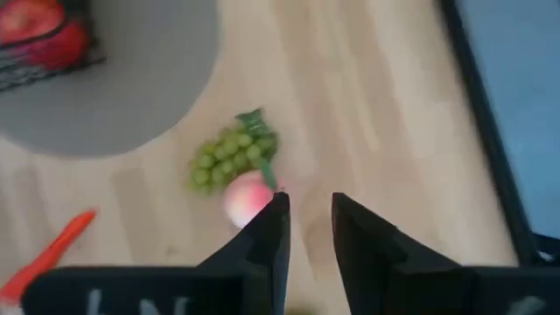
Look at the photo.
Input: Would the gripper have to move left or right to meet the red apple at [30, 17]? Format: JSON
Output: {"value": "left"}
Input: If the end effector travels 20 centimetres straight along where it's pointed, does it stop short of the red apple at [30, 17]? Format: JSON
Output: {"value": true}
